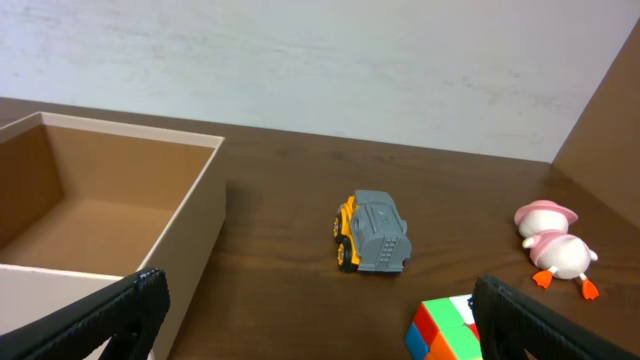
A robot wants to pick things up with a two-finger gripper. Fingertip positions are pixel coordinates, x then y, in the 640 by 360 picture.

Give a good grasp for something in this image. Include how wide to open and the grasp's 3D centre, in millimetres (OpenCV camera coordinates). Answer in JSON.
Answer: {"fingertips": [[331, 226], [412, 238]], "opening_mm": 84, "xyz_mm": [56, 55, 330]}

